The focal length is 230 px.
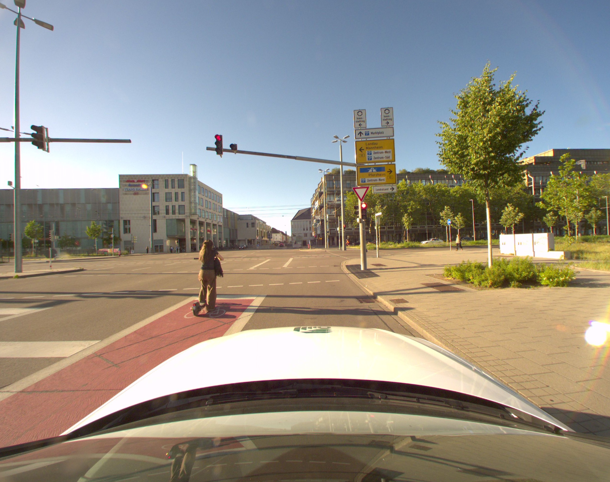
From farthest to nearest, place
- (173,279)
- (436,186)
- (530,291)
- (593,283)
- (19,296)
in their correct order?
(436,186) → (173,279) → (19,296) → (593,283) → (530,291)

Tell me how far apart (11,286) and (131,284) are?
4414mm

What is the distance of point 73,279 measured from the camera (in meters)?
10.1

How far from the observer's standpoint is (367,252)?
24.4 m

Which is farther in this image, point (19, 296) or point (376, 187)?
point (376, 187)

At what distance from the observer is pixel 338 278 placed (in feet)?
29.8

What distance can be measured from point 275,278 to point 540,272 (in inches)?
325

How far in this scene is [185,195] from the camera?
61.7 meters

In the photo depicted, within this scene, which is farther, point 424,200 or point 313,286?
point 424,200

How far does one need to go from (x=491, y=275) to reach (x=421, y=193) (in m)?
53.9

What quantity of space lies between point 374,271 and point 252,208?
26852 mm

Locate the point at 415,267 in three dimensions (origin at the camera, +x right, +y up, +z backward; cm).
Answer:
(508, -132, -1093)

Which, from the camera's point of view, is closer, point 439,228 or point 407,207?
point 407,207

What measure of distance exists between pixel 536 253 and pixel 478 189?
10827 mm

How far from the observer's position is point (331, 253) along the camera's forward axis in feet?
82.1

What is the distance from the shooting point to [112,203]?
2372 inches

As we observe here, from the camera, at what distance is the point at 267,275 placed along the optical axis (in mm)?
10169

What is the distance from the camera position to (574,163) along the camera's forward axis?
17.2m

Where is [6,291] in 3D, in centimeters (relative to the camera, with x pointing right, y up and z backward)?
(-1000, -168, -755)

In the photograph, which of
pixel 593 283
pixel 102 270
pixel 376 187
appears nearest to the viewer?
pixel 593 283

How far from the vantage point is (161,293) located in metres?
6.86

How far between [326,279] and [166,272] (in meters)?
8.66

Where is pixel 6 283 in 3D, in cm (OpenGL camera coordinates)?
(-1206, -172, -910)
